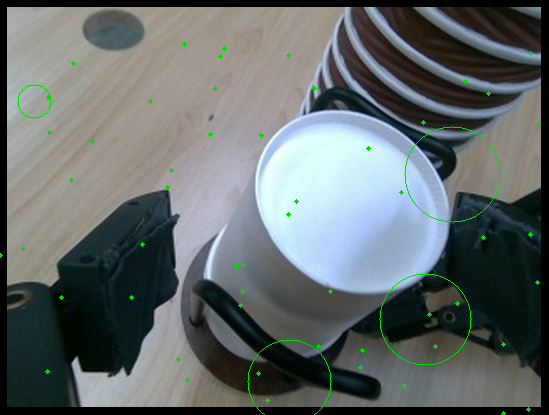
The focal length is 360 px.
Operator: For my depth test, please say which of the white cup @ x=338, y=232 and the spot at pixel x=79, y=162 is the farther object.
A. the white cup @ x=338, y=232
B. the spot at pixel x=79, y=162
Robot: B. the spot at pixel x=79, y=162
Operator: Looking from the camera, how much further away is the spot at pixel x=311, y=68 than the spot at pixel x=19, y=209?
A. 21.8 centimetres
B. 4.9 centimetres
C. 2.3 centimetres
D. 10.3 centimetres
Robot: D. 10.3 centimetres
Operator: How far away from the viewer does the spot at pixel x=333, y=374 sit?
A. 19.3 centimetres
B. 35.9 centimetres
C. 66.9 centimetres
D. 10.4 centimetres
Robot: D. 10.4 centimetres
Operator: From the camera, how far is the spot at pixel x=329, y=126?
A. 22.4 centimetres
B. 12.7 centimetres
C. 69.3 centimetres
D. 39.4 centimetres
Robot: B. 12.7 centimetres
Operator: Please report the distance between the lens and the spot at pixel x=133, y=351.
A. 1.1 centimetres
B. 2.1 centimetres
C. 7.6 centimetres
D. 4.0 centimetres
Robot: C. 7.6 centimetres
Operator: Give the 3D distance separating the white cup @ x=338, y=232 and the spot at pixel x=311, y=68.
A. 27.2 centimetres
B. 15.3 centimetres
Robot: A. 27.2 centimetres
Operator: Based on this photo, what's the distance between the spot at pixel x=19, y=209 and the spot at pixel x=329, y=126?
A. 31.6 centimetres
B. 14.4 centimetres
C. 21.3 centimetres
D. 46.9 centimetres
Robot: C. 21.3 centimetres
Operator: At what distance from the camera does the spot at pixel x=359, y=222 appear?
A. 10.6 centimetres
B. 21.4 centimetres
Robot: A. 10.6 centimetres
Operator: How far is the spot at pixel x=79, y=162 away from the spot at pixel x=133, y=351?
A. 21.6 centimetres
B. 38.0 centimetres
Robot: A. 21.6 centimetres
